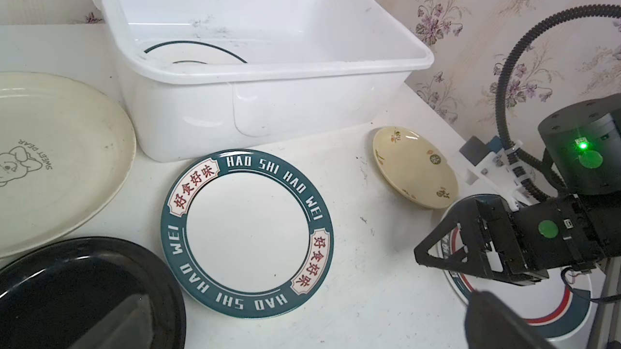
- which way does the lettered plate at (244, 227) need to move to get to the black plate at (41, 302)? left or right?
= left
- quick one: in the image, would the black plate at (41, 302) go down or up to get to the lettered plate at (244, 227)?
= up
